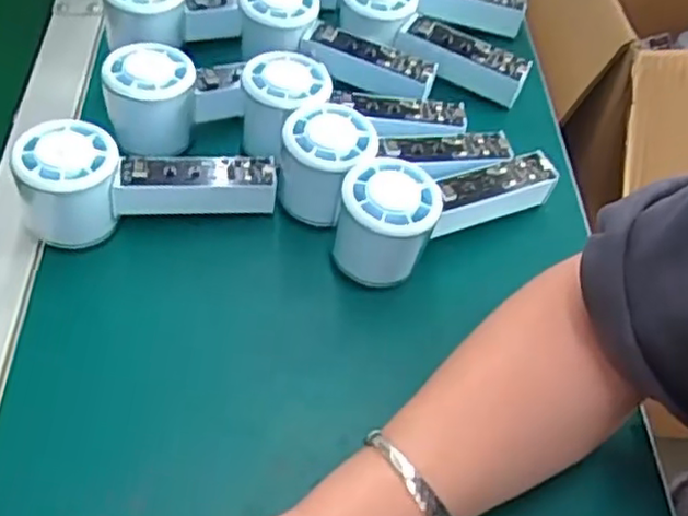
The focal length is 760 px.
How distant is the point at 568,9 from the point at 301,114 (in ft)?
1.82

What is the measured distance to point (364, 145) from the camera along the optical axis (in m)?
0.47

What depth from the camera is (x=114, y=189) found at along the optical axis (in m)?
0.46

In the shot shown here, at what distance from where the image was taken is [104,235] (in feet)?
1.57

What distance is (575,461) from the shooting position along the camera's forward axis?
14.92 inches

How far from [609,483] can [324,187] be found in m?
0.23

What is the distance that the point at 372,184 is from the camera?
44.1 centimetres

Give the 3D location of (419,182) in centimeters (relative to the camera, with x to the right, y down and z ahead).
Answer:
(4.5, -4.5, 45.2)

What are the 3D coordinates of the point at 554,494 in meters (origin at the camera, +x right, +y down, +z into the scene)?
(0.103, 0.117, 0.373)

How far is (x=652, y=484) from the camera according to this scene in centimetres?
37.6

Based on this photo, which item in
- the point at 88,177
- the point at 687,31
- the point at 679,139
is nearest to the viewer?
the point at 88,177

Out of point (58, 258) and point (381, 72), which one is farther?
point (381, 72)

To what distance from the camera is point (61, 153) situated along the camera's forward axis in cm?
44.9

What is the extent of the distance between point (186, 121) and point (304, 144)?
0.12 metres

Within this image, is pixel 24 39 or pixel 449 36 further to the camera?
pixel 24 39

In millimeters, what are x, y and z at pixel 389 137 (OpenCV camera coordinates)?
(30, -79, 498)

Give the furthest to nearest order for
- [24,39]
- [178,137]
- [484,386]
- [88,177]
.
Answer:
[24,39] > [178,137] > [88,177] > [484,386]

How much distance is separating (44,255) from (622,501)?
0.36 m

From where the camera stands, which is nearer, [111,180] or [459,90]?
[111,180]

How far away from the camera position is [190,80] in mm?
507

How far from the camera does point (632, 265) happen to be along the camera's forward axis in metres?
0.33

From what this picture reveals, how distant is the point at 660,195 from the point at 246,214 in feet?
0.84

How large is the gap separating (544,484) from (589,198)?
1.336 feet
